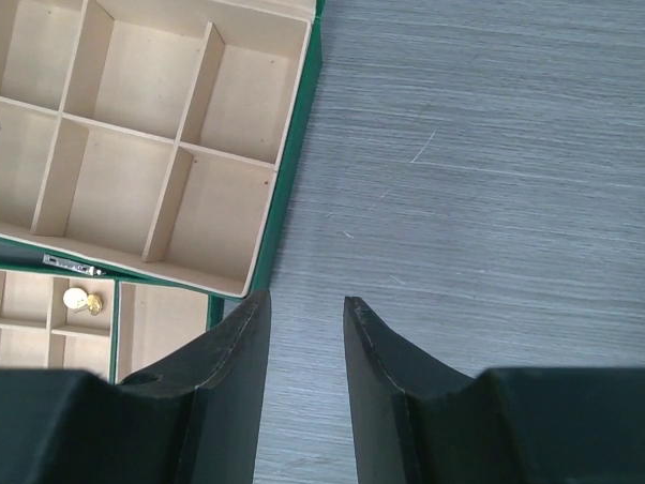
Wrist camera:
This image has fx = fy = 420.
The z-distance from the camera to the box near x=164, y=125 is 11.7 in.
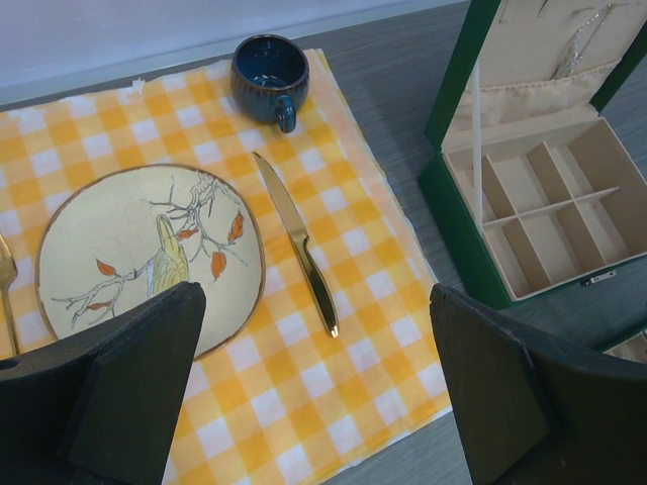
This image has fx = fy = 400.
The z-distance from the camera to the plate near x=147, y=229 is 14.9 in.
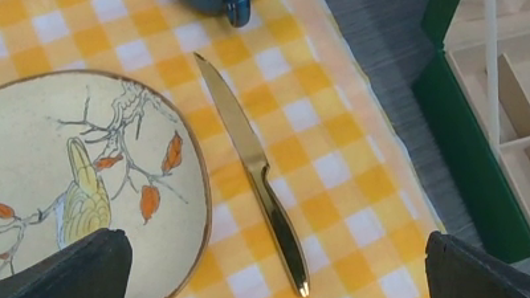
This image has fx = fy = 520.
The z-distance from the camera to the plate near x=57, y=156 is 14.8 in.
